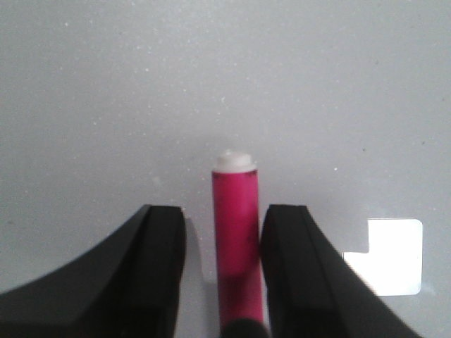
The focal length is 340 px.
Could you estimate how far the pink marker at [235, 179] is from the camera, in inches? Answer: 4.3 inches
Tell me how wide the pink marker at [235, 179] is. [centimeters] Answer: 1.4 centimeters
